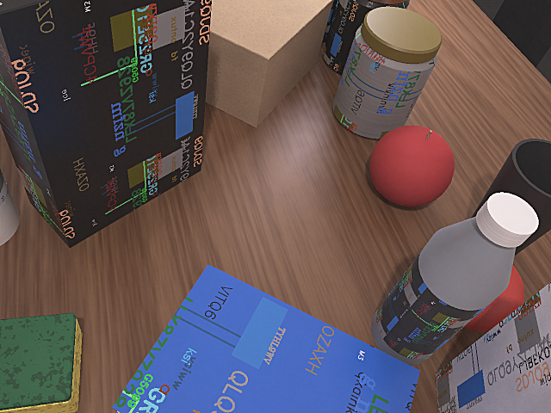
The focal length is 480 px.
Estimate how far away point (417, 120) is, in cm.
58.3
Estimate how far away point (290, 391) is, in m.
0.34
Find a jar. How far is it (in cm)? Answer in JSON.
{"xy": [386, 70], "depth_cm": 47.1}
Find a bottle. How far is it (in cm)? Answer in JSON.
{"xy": [453, 280], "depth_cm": 29.3}
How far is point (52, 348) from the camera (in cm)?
31.4
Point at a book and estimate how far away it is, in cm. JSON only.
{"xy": [261, 360], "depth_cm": 35.0}
